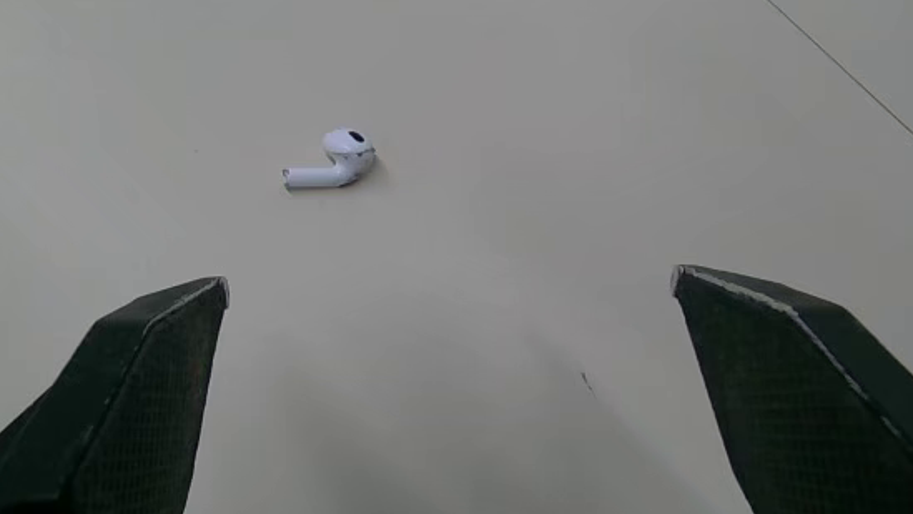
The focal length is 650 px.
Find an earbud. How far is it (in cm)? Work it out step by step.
Pixel: (350, 150)
Endpoints: (306, 187), (364, 138)
Apparent span = √((364 - 306)² + (187 - 138)²) = 76 px
Physical span ≈ 2.4 cm
Distance from the camera = focal length × physical span / apparent span = 650 × 2.4 / 76 = 20.5 cm
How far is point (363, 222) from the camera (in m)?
0.20
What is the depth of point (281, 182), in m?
0.20
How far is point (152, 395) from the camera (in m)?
0.07
